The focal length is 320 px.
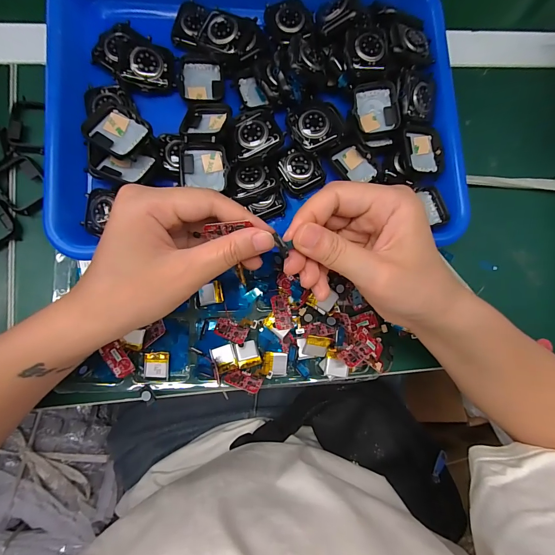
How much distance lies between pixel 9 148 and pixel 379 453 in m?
0.458

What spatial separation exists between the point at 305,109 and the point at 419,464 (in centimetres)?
37.8

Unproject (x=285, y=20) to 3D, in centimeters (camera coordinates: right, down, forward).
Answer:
(0.7, -21.8, 27.2)

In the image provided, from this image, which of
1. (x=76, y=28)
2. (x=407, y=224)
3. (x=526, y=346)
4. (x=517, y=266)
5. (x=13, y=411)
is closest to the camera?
(x=407, y=224)

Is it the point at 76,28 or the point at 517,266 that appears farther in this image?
the point at 517,266

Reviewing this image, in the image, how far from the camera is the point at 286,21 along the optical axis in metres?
0.272

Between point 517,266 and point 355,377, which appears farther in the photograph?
point 517,266

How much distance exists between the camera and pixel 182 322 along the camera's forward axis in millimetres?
266

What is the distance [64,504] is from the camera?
709mm

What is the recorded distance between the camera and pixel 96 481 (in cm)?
71.4

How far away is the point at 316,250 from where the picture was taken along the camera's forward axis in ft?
0.600

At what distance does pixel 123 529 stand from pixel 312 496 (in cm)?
16.0

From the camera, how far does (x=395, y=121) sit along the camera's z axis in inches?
10.77

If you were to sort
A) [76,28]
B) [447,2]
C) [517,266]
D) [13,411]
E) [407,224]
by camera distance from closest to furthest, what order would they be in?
[407,224] < [13,411] < [76,28] < [517,266] < [447,2]

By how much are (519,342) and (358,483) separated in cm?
21.4

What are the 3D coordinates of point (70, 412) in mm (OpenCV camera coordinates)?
(-471, 307, 727)

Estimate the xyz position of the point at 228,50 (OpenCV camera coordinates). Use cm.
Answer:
(-3.9, -18.1, 25.6)

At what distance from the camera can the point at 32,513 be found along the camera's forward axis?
716 mm

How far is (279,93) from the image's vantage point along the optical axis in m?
0.264

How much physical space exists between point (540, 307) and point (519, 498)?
16.9cm

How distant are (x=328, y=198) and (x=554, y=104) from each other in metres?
0.299

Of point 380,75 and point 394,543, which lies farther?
point 380,75

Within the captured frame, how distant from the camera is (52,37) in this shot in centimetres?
24.4
